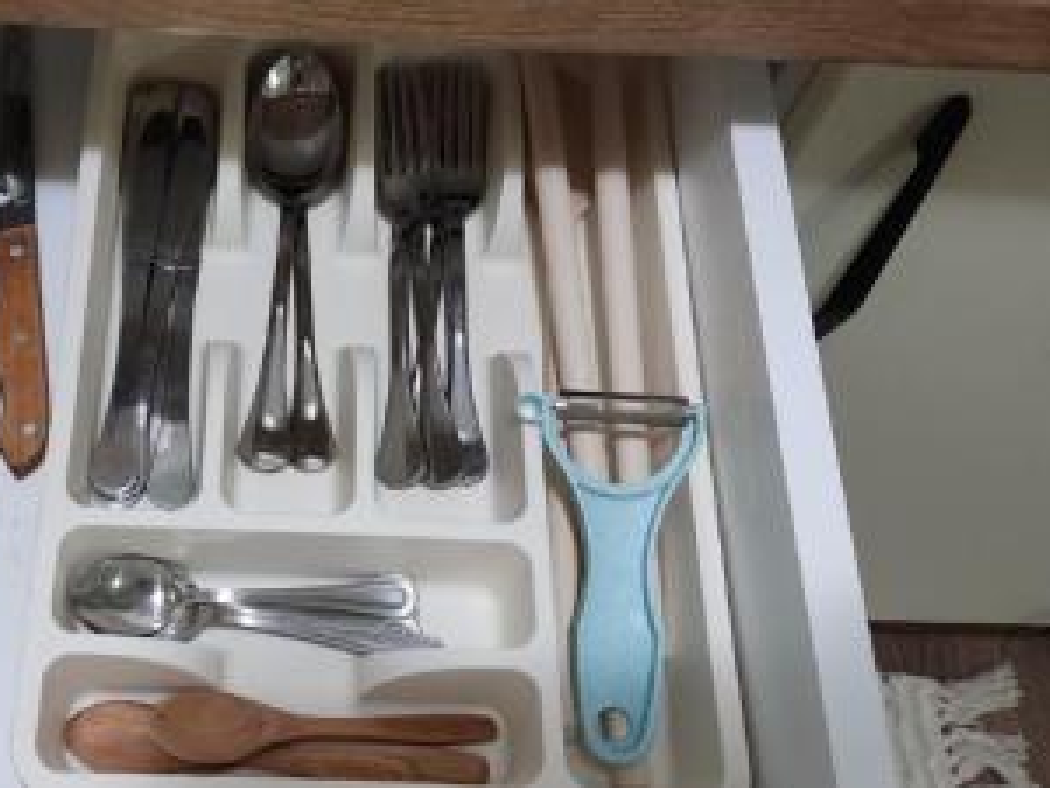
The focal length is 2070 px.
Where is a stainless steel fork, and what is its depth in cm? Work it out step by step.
Position in the image: (449, 236)
Endpoints: (456, 64), (463, 481)
Span in pixels = √((463 − 456)² + (481 − 64)²) = 417 px
Actual span ≈ 18.9 cm
Depth = focal length × actual span ÷ span in pixels = 2070 × 18.9 ÷ 417 = 93.8 cm
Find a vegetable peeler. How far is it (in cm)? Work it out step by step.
Position in the image: (617, 562)
Endpoints: (614, 394), (621, 765)
Span in pixels = √((621 − 614)² + (765 − 394)²) = 371 px
Actual span ≈ 15.0 cm
Depth = focal length × actual span ÷ span in pixels = 2070 × 15.0 ÷ 371 = 83.7 cm
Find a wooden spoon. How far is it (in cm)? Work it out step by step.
Position in the image: (274, 726)
Endpoints: (152, 726), (498, 730)
Span in pixels = √((498 − 152)² + (730 − 726)²) = 346 px
Actual span ≈ 13.8 cm
Depth = focal length × actual span ÷ span in pixels = 2070 × 13.8 ÷ 346 = 82.6 cm
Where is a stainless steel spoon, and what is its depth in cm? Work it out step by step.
Position in the image: (295, 183)
Endpoints: (288, 464), (295, 50)
Span in pixels = √((295 − 288)² + (464 − 50)²) = 414 px
Actual span ≈ 18.7 cm
Depth = focal length × actual span ÷ span in pixels = 2070 × 18.7 ÷ 414 = 93.5 cm
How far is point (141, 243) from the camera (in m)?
0.93
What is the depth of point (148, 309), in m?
0.92
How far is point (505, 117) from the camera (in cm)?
92.9
